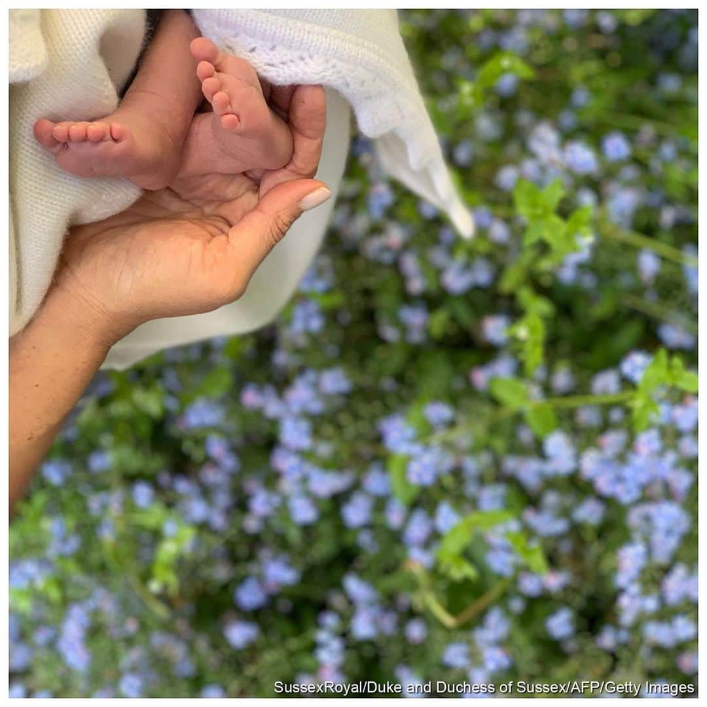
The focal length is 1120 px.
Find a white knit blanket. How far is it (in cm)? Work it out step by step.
Pixel: (267, 41)
Endpoints: (12, 143), (412, 80)
Apparent span = sqrt((412 - 12)^2 + (143 - 80)^2) = 405 px
Real span: about 21.0 cm
Distance = focal length * real span / apparent span = 1120 * 21.0 / 405 = 58.1 cm
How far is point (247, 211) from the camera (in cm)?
60.6
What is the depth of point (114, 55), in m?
0.59
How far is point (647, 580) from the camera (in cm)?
84.9
